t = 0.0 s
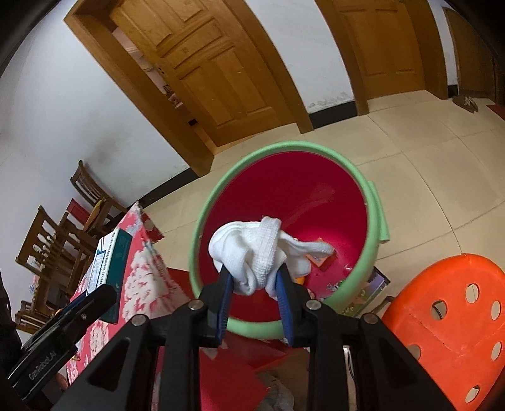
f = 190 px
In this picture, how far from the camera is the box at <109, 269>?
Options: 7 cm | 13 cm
13 cm
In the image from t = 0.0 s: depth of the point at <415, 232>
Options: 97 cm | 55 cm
55 cm
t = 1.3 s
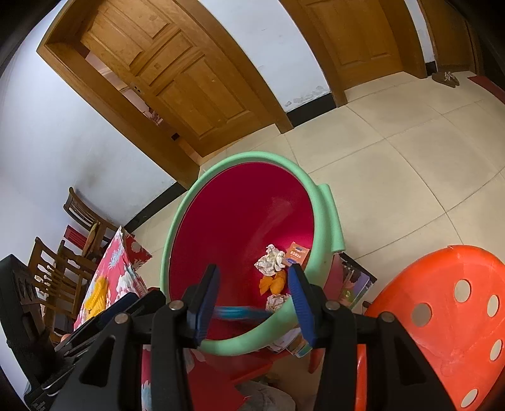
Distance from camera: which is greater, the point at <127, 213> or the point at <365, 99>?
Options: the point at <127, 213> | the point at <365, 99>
the point at <127, 213>
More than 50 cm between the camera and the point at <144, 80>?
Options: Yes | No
Yes
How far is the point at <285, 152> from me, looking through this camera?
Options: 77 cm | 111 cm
111 cm
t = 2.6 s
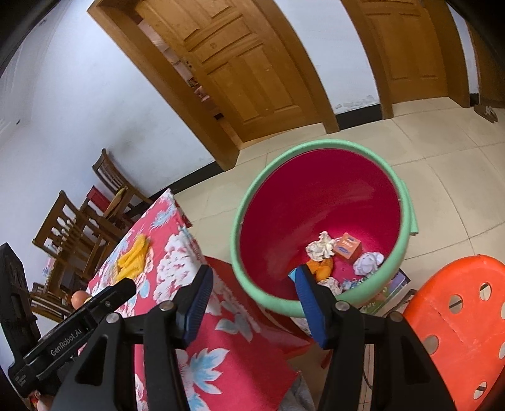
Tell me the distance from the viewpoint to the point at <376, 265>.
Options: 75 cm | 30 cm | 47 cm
30 cm
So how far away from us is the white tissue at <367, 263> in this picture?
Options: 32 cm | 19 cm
32 cm
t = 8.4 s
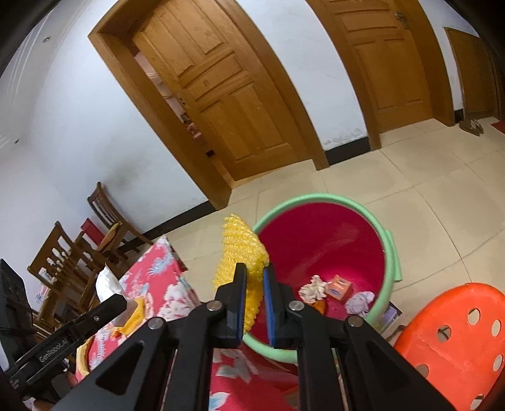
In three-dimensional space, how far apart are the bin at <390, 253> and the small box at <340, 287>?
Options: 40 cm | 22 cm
22 cm
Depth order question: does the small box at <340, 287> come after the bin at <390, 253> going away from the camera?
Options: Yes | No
Yes
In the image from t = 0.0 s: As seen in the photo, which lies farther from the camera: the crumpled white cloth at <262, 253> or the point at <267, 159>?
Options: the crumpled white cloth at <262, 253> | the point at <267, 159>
the point at <267, 159>
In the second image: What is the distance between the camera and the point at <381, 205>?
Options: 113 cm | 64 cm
64 cm
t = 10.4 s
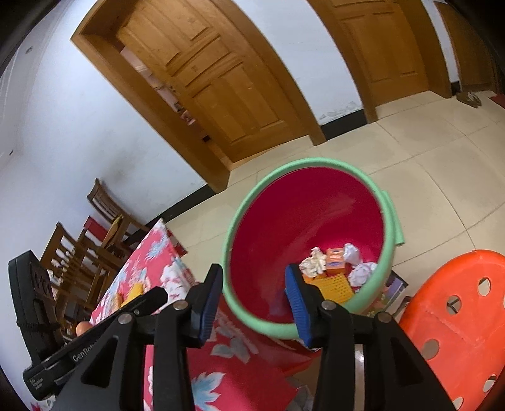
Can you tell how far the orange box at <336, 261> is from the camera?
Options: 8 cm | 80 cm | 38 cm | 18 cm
38 cm
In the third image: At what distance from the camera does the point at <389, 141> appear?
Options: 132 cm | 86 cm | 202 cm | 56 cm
86 cm
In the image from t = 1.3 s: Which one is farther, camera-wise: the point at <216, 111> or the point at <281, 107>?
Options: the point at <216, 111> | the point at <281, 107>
the point at <216, 111>
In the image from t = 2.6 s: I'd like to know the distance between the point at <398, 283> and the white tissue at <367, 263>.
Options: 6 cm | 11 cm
11 cm
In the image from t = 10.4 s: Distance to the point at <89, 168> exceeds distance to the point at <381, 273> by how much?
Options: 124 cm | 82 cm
124 cm
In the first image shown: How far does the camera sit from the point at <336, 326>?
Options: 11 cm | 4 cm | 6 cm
6 cm
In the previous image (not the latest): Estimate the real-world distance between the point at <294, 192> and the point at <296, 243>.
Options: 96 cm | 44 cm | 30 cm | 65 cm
96 cm
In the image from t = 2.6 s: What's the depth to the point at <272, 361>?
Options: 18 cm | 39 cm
18 cm
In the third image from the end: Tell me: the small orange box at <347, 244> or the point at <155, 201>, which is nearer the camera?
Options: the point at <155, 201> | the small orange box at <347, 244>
the small orange box at <347, 244>
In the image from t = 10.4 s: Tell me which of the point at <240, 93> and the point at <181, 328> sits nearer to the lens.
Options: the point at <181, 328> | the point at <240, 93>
the point at <181, 328>
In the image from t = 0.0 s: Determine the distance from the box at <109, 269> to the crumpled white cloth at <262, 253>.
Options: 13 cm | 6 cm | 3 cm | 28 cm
13 cm
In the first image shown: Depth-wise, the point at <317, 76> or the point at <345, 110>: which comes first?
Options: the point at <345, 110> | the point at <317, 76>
the point at <317, 76>
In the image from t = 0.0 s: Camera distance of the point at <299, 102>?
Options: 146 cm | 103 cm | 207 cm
103 cm
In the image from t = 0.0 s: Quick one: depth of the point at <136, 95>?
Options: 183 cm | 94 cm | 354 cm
94 cm
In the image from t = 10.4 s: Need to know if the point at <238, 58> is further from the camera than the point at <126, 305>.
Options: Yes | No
Yes
